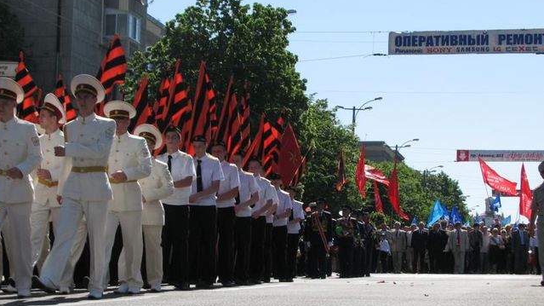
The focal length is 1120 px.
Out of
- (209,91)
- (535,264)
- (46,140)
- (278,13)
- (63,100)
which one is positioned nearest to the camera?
(46,140)

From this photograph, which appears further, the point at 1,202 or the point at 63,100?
the point at 63,100

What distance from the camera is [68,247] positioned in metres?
11.1

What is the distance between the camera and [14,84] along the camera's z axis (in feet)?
37.4

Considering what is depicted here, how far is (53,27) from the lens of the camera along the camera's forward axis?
5361cm

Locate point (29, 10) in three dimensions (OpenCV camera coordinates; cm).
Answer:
(-1170, -685, 5414)

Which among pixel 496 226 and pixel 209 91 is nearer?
pixel 209 91

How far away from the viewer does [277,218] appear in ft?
65.8

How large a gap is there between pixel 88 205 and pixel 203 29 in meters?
35.1

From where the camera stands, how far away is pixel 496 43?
3365 centimetres

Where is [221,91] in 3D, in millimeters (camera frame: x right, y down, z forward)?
(-1966, -2400, 43793)

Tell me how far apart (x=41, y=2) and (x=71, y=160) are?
43.4 m

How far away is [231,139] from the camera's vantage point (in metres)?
20.3

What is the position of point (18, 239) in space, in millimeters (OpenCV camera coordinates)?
(-2579, 874, 11387)

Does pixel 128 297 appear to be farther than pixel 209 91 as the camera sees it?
No

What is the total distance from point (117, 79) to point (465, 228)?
24252 millimetres

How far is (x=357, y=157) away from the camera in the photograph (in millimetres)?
79472

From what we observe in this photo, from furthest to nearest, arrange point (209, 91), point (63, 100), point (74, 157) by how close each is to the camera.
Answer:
point (209, 91), point (63, 100), point (74, 157)

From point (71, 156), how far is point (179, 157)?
3047 mm

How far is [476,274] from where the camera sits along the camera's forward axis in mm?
37526

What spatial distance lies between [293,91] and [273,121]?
1.73 m

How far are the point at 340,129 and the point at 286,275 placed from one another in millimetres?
56533

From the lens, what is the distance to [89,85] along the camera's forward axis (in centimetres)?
1121
